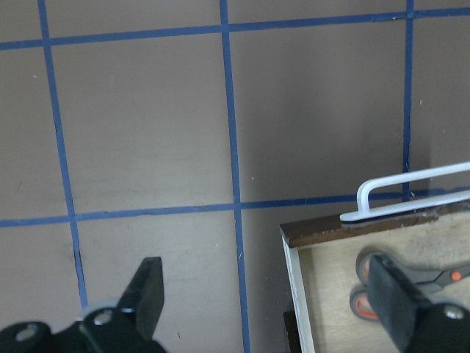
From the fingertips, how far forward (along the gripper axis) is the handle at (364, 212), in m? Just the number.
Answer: 0.181
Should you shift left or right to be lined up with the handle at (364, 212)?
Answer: right
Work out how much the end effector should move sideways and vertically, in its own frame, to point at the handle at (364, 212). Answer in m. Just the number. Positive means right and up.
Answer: [0.107, -0.035]
